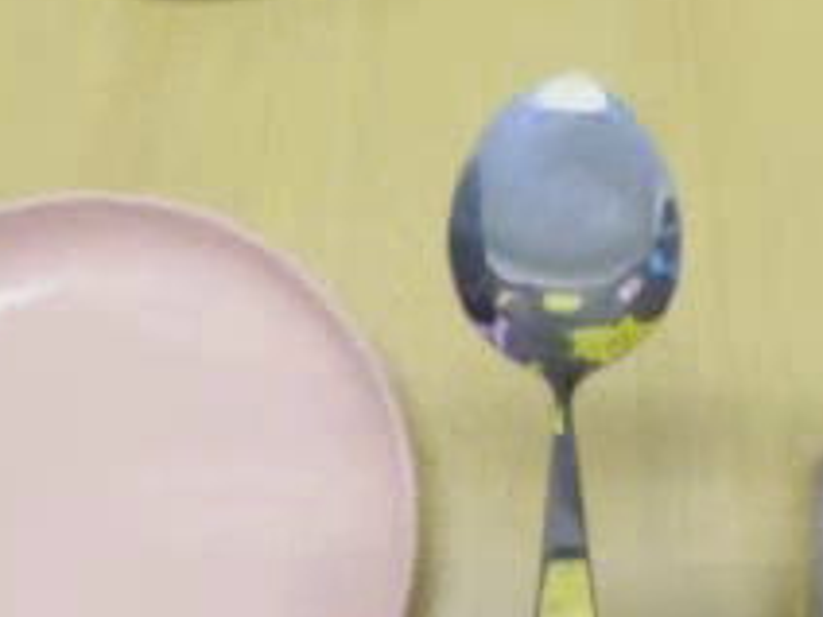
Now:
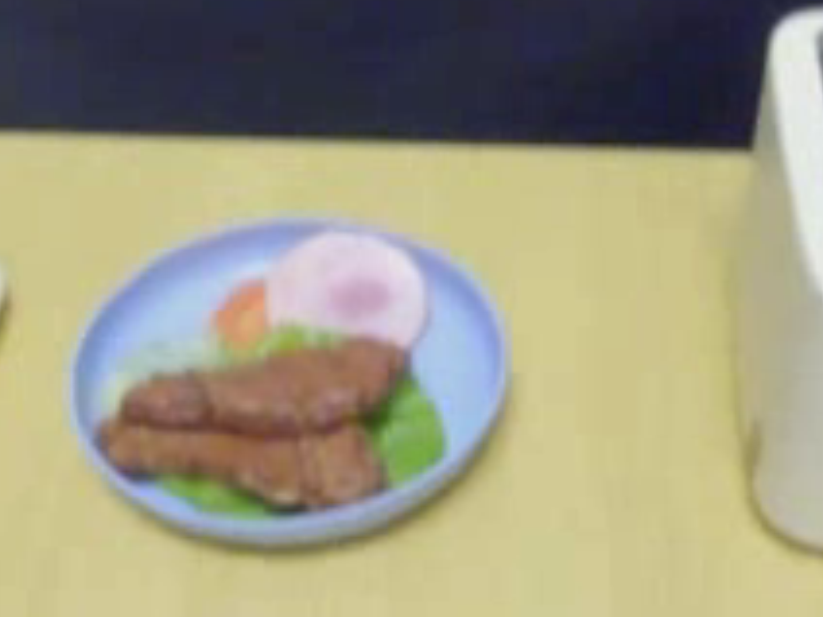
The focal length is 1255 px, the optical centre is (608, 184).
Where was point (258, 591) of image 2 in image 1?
[206, 34]
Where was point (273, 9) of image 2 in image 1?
out of view
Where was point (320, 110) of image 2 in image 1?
out of view
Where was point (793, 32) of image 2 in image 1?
out of view
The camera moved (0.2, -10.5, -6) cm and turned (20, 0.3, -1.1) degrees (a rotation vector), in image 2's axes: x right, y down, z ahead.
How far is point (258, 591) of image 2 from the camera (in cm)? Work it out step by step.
Same point in image 1: (206, 34)
Lens distortion: too large to triangulate
Depth by eye ~ 47.6 cm
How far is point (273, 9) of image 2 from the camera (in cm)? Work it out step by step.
Same point in image 1: out of view, so can't triangulate
Depth by eye ~ 76.2 cm
